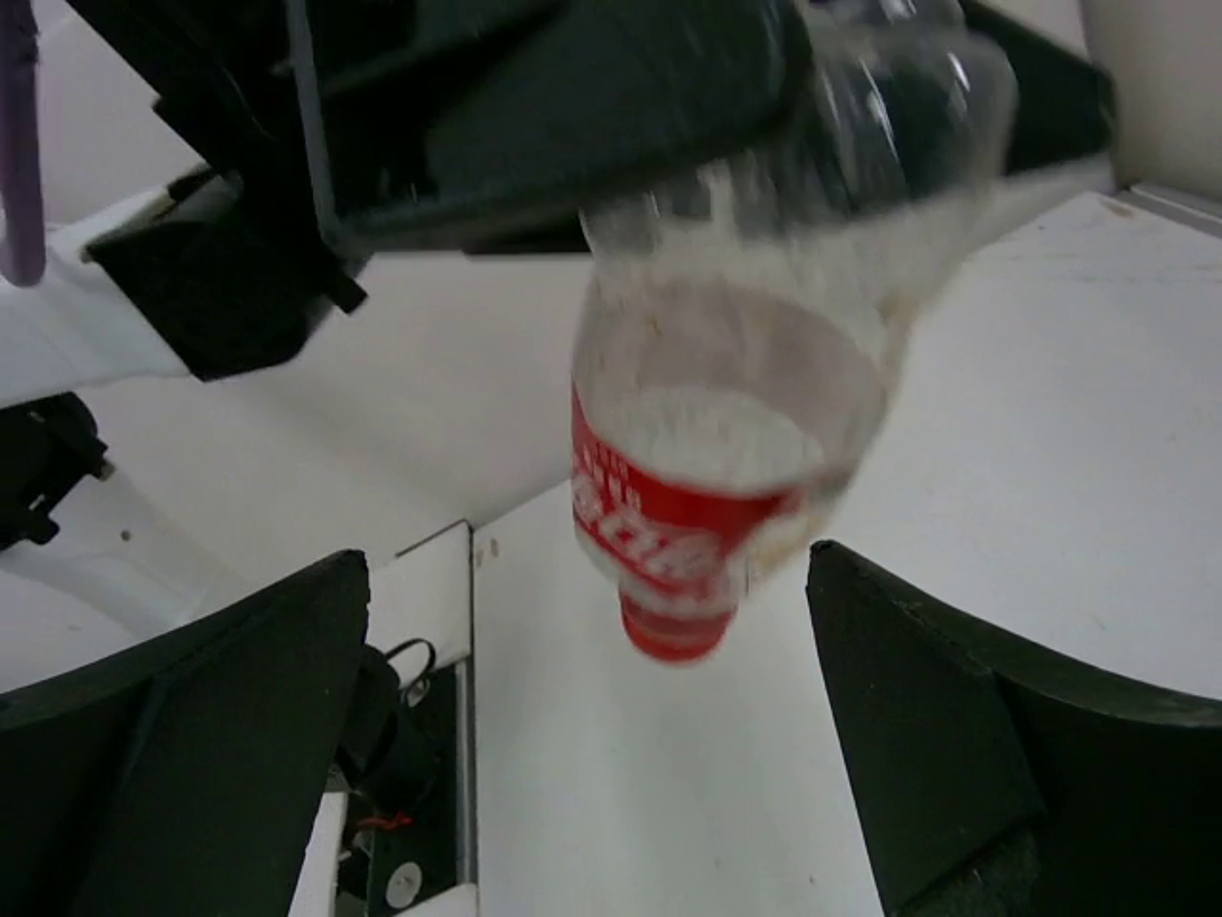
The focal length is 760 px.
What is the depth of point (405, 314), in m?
0.70
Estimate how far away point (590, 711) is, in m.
0.56
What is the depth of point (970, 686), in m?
0.08
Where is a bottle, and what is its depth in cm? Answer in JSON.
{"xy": [757, 291], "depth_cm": 11.0}
